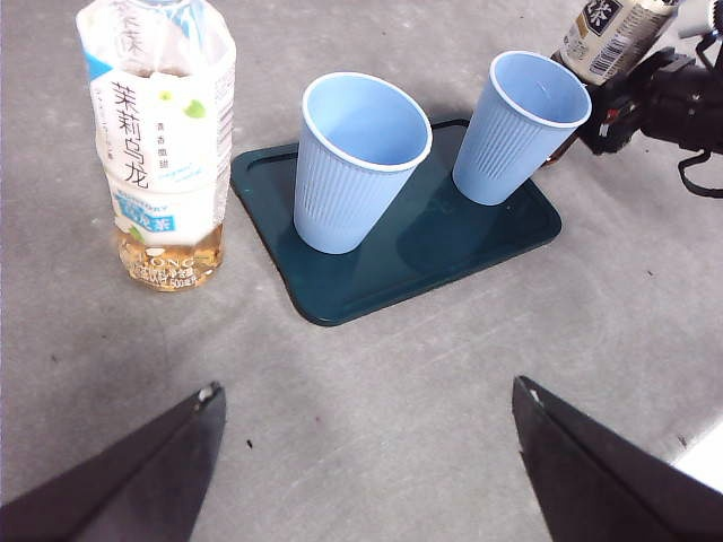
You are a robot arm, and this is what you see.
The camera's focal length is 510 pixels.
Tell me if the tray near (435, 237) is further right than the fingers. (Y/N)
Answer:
Y
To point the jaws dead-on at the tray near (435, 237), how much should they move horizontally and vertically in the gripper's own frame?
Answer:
right 5.3 centimeters, down 5.1 centimeters
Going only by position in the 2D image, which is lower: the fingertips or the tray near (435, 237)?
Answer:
the fingertips
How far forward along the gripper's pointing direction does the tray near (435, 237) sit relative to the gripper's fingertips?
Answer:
approximately 30.1 centimeters
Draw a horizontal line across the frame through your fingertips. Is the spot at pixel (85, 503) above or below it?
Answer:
below
